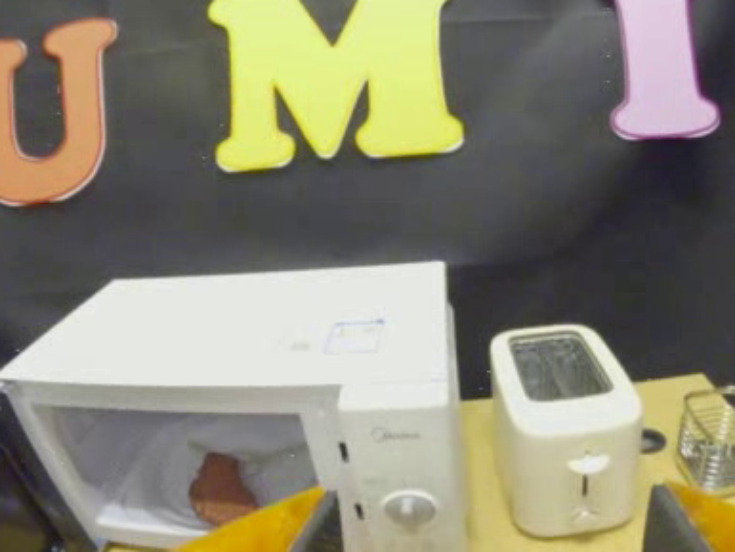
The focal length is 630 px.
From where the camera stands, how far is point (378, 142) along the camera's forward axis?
827mm

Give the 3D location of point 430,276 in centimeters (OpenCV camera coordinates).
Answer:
(6.4, 0.0, 62.6)

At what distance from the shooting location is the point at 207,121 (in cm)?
83.4

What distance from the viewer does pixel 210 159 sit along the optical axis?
33.51 inches

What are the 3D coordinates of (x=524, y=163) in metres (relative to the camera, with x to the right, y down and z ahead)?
(0.212, -0.176, 0.804)

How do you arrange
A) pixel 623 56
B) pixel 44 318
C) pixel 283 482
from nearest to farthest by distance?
1. pixel 283 482
2. pixel 623 56
3. pixel 44 318

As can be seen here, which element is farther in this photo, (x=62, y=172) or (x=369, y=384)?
(x=62, y=172)

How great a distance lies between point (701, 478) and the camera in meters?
0.52

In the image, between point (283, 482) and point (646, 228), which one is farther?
point (646, 228)

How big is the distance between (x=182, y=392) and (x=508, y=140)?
0.58 m

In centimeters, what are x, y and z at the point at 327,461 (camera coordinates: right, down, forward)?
(-3.4, 15.8, 44.3)

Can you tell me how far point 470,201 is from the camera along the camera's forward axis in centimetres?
82.8

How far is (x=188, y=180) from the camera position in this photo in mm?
852

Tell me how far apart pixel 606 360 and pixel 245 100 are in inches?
24.33

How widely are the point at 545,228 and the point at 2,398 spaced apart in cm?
69.9

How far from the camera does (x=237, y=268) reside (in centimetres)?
89.1

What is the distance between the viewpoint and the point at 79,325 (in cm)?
56.8

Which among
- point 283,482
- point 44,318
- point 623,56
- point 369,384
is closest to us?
point 369,384

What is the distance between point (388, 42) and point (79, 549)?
0.80 meters

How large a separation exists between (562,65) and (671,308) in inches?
17.41

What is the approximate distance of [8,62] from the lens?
2.474ft

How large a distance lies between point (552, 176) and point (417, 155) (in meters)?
0.19

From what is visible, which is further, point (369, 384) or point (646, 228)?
point (646, 228)
